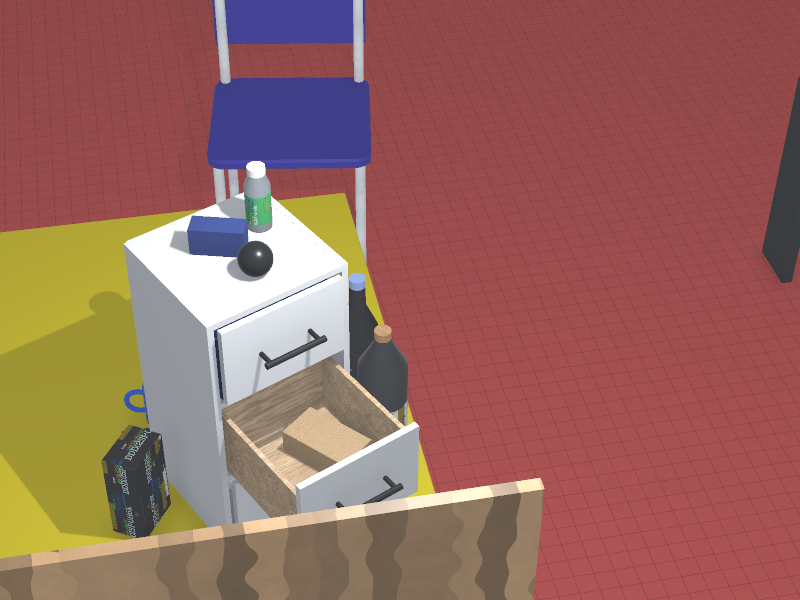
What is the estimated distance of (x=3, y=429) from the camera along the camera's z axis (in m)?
2.794

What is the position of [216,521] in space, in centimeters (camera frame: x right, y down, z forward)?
(-31.5, 38.0, 256.6)

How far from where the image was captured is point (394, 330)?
4148 mm

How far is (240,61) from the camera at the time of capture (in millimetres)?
5224

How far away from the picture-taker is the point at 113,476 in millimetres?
2506

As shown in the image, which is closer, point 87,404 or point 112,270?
point 87,404

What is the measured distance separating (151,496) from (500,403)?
153.2 cm

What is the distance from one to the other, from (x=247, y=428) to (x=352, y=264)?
2.466 feet

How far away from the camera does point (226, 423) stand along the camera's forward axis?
239.2cm

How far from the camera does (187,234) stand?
2417 mm

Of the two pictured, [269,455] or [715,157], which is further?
[715,157]

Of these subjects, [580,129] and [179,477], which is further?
[580,129]

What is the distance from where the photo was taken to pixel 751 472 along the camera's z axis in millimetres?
3749

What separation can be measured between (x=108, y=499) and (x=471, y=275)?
196.0cm

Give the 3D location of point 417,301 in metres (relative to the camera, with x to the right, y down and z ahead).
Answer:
(0.050, 0.004, 4.244)

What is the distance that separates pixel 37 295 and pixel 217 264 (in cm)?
86.6

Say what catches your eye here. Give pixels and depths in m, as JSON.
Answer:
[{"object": "ball", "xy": [255, 258], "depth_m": 2.297}]

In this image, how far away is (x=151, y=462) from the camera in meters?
2.530
